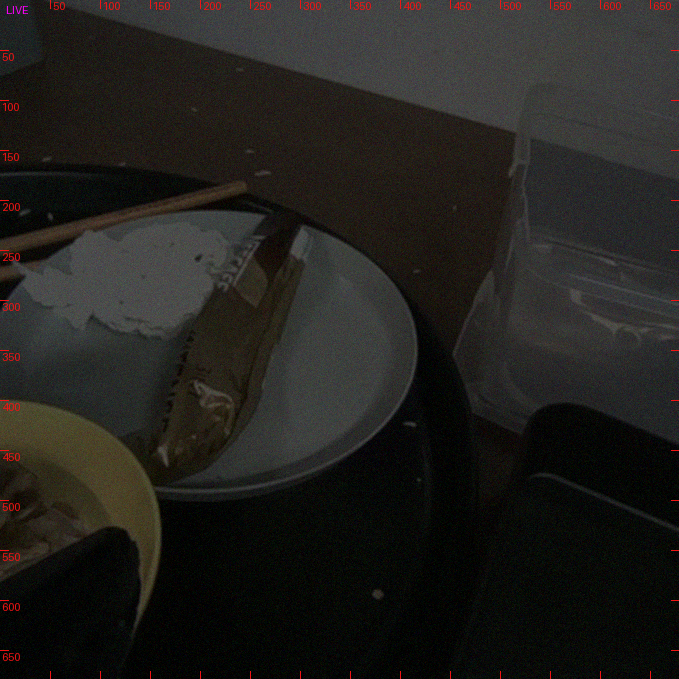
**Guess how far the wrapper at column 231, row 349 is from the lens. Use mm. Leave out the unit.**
266

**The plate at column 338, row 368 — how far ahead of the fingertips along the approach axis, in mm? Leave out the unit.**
202

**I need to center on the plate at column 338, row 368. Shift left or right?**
left

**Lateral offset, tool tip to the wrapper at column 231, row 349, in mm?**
left: 86

